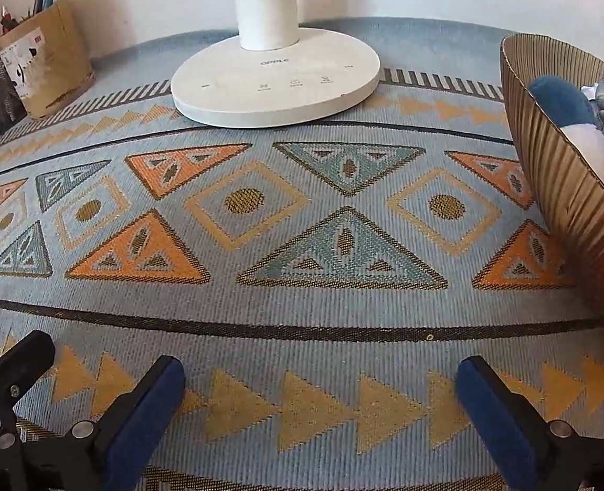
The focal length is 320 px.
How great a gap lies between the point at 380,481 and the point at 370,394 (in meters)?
0.032

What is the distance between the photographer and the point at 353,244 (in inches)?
5.46

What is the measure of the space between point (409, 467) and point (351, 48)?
0.269 metres

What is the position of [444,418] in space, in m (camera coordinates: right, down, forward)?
(0.050, 0.061, 0.095)

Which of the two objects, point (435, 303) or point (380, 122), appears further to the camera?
point (380, 122)

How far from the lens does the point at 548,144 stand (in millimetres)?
79

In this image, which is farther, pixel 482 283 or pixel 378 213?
pixel 378 213

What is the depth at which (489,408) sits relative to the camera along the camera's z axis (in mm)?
76

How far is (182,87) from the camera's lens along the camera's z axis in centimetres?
20.1

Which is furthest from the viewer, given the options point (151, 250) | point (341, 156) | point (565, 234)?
point (341, 156)

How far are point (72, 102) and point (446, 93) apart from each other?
1.189 feet

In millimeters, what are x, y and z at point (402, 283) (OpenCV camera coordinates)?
(41, 15, 127)

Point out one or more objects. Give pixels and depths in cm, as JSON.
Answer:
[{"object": "ribbed gold bowl", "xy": [592, 231], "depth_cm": 6.9}]

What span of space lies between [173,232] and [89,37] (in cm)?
33.4

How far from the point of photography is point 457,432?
0.300 feet

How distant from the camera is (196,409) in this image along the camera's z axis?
0.336 feet

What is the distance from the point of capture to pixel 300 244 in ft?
0.458

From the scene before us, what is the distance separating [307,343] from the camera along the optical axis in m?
0.115
